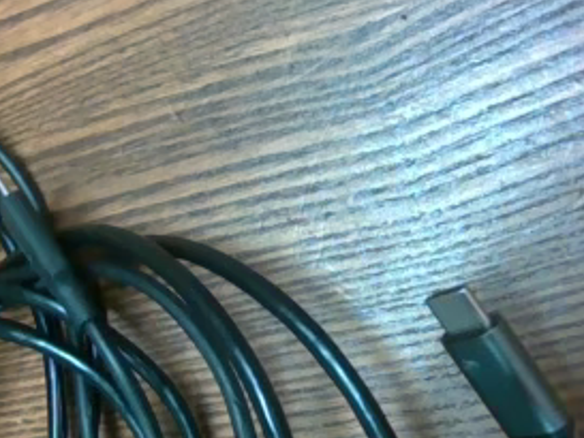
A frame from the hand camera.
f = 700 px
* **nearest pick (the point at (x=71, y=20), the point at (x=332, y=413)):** the point at (x=332, y=413)
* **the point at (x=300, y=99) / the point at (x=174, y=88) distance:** 31 mm
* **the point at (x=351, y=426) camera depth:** 149 mm
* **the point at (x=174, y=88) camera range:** 167 mm
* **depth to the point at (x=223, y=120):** 163 mm
